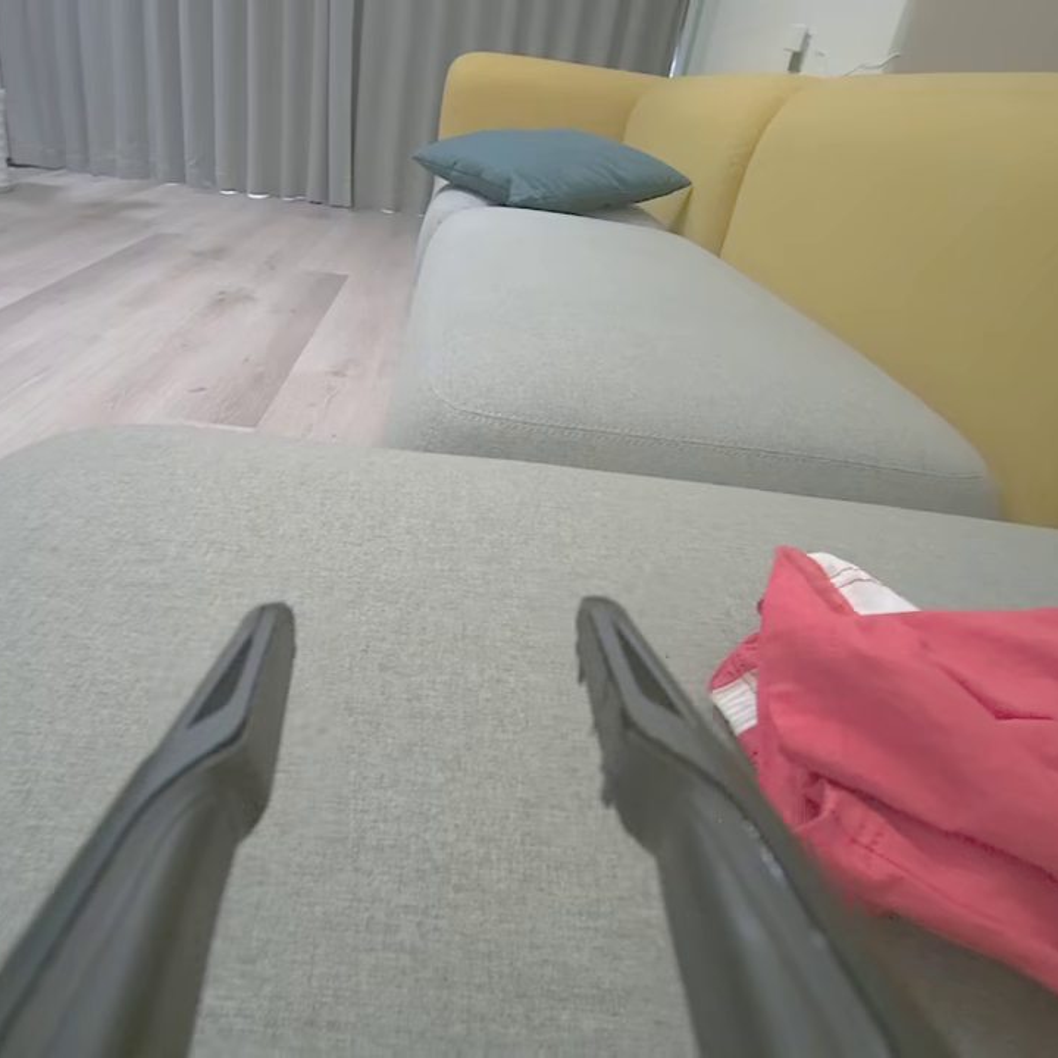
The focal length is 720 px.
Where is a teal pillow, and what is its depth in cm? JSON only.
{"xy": [565, 171], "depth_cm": 153.4}
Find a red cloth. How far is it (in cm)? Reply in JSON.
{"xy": [955, 739], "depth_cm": 17.6}
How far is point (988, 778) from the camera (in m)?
0.172
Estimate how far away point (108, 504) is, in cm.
35.9
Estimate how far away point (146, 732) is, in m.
0.235
